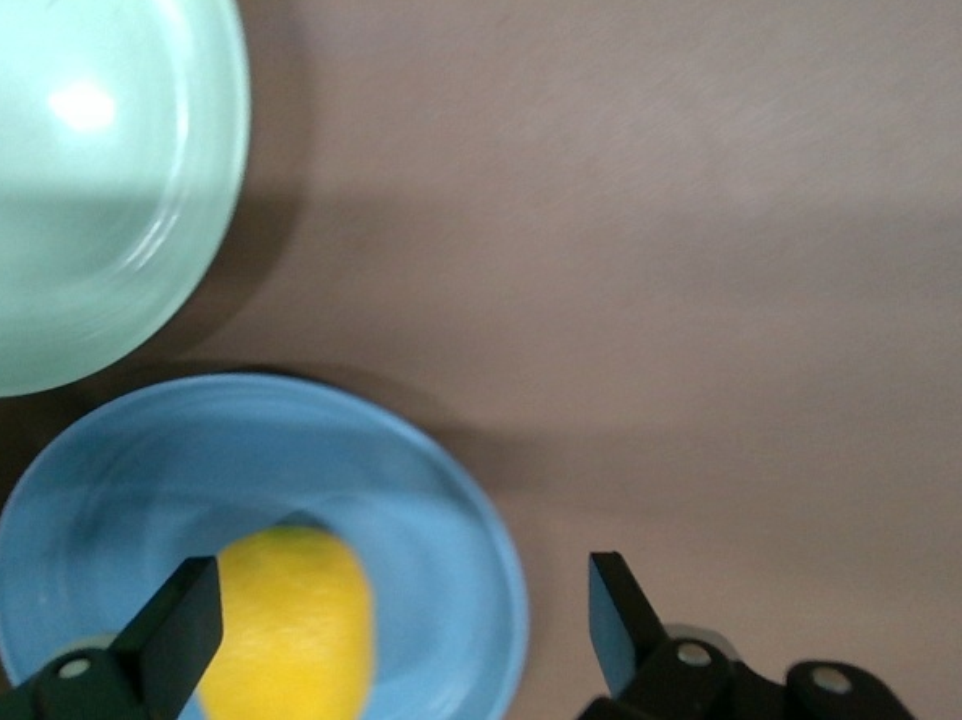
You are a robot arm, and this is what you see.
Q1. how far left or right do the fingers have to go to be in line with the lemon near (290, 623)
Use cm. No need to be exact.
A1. 4 cm left or so.

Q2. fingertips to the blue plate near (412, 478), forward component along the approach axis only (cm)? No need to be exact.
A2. 7 cm in the pointing direction.

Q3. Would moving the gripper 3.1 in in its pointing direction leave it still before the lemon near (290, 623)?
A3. nope

